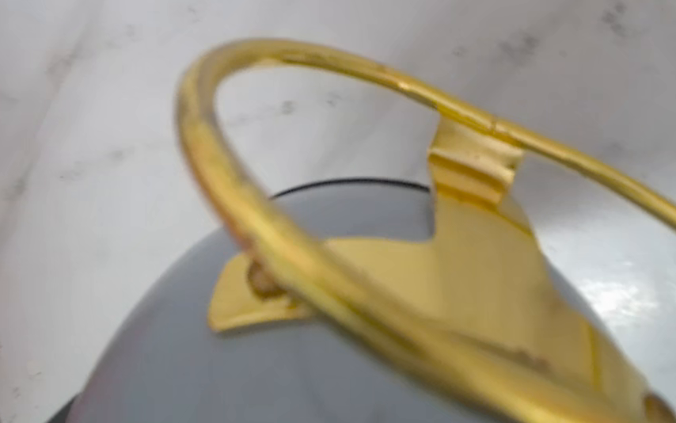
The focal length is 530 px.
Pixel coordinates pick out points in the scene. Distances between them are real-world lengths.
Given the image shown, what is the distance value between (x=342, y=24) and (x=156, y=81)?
0.076 metres

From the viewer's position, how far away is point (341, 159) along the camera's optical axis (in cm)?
17.1

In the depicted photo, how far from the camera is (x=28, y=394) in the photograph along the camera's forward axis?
0.285 metres

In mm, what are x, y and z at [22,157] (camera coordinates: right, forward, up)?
(-134, 232, 23)

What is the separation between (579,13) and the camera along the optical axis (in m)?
0.129

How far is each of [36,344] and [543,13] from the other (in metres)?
0.262

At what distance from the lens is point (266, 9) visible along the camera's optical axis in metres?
0.164

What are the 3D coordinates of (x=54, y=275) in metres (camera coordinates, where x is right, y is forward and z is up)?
(-0.126, 0.248, -0.024)

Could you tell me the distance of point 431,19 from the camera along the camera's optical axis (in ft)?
0.474

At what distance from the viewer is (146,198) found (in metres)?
0.211

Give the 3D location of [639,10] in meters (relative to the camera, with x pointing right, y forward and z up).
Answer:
(0.075, 0.124, 0.047)

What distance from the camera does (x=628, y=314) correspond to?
152 millimetres

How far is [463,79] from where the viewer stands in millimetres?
147

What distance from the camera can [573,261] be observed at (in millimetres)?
153

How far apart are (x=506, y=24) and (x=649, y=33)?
3.5cm
